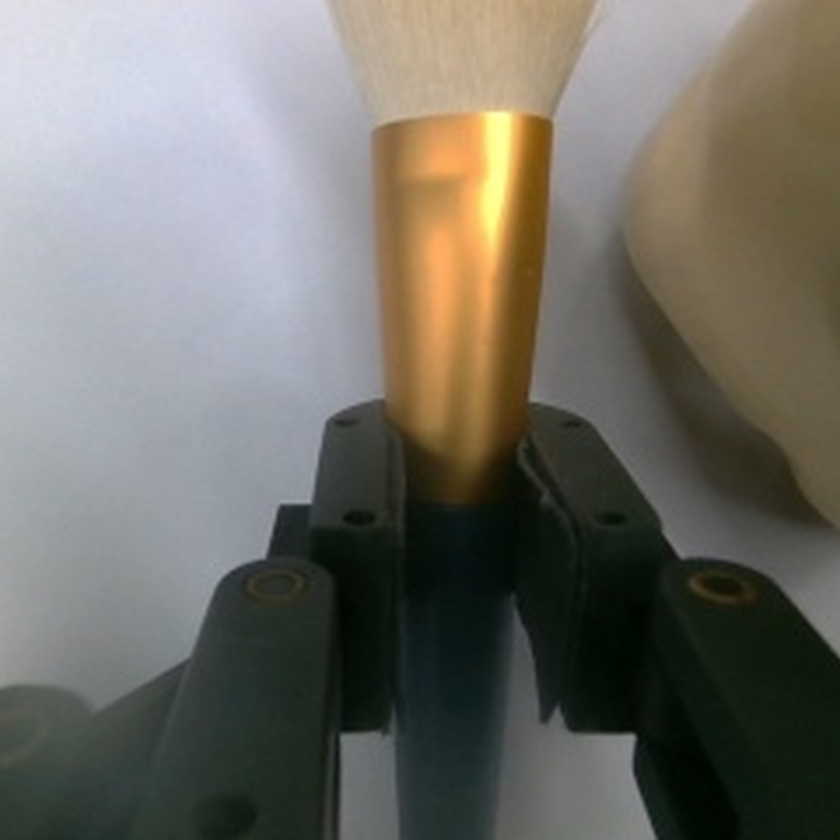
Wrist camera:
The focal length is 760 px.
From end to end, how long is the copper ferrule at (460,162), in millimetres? About 41 mm, I think.
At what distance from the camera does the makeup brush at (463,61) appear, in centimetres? About 7.1 cm.
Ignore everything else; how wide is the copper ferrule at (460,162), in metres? Around 0.017 m across.
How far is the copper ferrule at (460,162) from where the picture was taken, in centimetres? Close to 7.4 cm.
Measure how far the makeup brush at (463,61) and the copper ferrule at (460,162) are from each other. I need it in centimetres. It comes to 0.9 cm.
